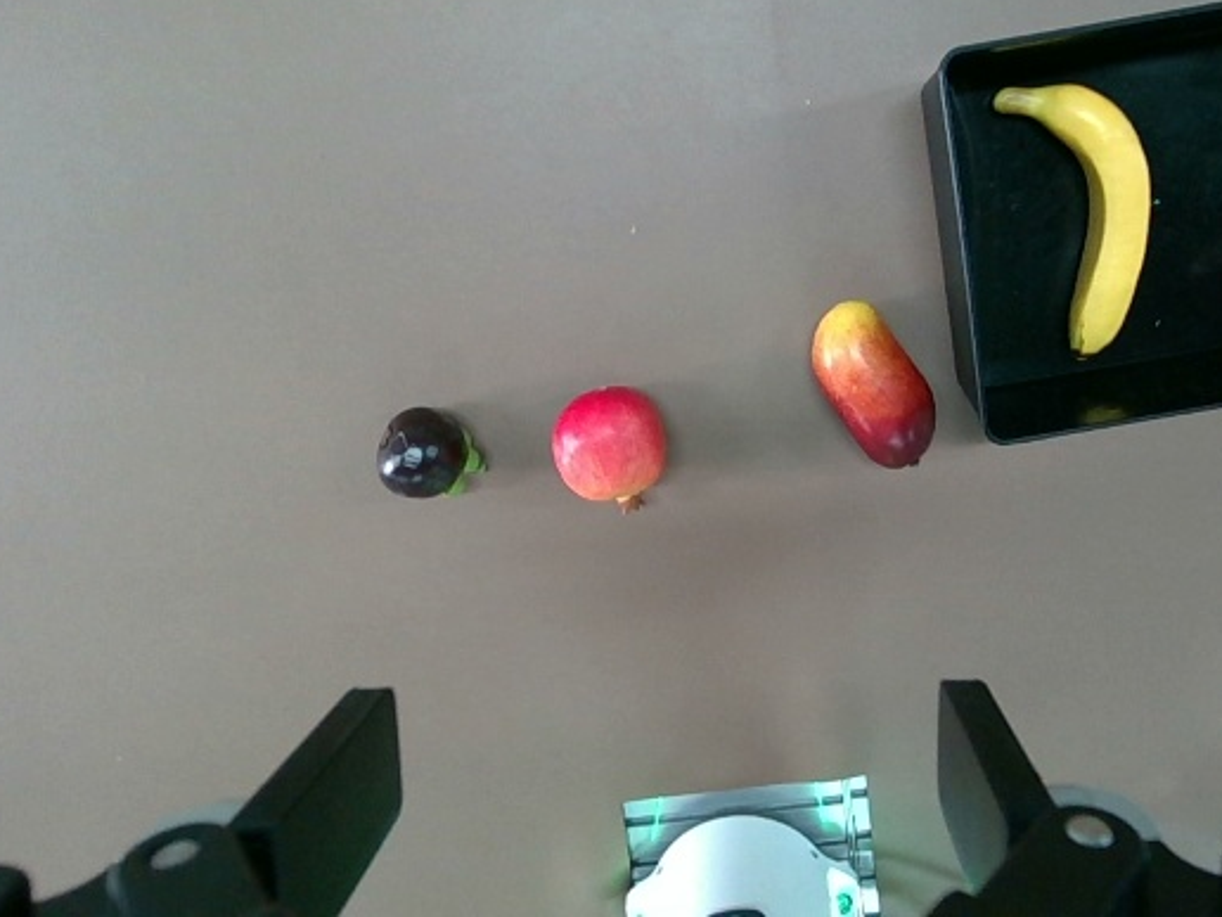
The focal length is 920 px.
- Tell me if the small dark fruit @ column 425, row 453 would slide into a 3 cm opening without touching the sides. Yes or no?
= No
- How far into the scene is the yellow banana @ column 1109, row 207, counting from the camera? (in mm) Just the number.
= 606
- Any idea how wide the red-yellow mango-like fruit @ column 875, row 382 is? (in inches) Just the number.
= 2.4
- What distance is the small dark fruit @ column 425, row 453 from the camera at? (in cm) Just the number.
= 61.6
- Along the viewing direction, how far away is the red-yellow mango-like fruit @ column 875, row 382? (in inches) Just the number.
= 23.8
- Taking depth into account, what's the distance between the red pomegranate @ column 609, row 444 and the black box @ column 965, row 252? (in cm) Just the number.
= 25.7
